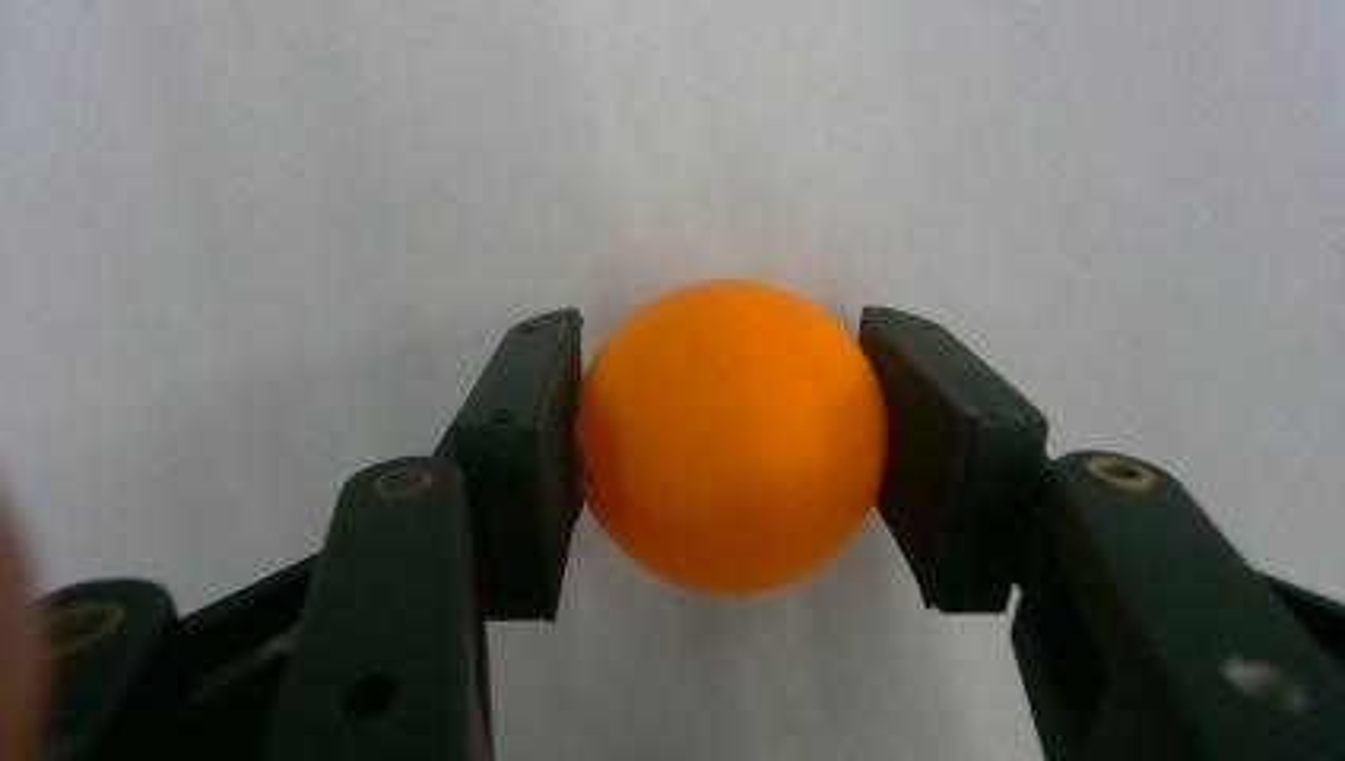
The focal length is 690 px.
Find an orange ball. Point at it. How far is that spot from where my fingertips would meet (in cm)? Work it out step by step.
Where the fingertips would meet: at (725, 420), depth ≈ 11.2 cm
Orange ball: at (731, 420), depth ≈ 8.5 cm
Forward = object depth - fingertip depth = 8.5 - 11.2 = -2.7 cm
Right of the fingertips ≈ -0.1 cm
Down from the fingertips ≈ -0.2 cm
Total distance = sqrt(forward^2 + right^2 + down^2) = sqrt((-2.7)^2 + (-0.1)^2 + (-0.2)^2) = 2.7 cm
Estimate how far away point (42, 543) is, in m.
0.11
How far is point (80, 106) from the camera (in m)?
0.11
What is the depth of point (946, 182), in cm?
11.2
